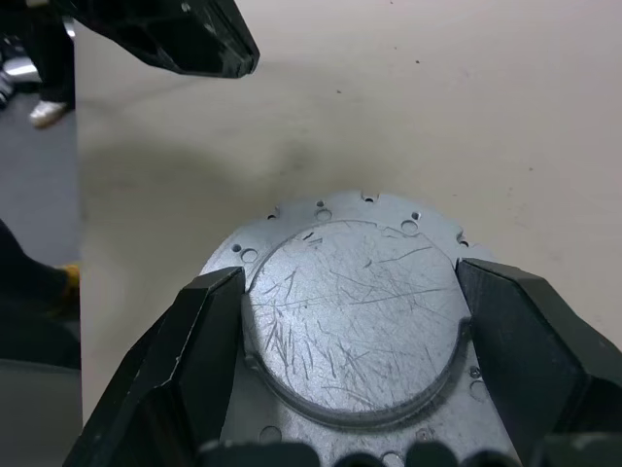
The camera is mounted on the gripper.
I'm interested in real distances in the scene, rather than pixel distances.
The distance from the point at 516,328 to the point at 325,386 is 1.6 in.
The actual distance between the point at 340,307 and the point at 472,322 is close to 1.2 in.
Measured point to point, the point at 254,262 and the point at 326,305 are 0.9 in apart.
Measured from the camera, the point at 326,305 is 3.8 in away.
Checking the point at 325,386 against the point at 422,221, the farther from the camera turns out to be the point at 422,221.
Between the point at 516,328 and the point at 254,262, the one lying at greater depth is the point at 254,262.
